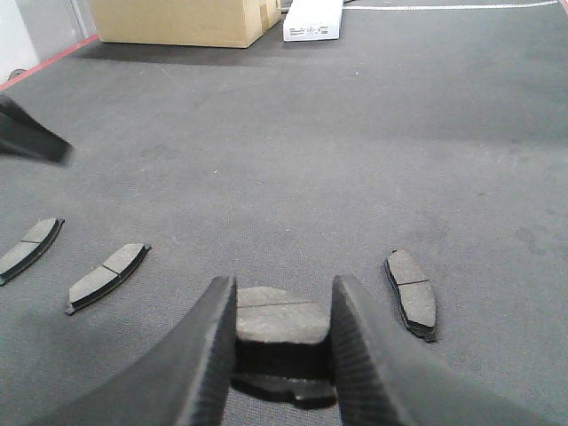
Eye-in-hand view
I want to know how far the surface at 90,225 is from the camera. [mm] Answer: Close to 587 mm.
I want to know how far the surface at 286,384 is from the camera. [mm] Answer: Close to 104 mm.
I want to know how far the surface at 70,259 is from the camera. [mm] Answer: Close to 537 mm.
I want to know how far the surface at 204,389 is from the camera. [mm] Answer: Close to 68 mm.
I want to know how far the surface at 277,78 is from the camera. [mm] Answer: Close to 928 mm.
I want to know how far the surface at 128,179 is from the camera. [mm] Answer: Close to 667 mm.
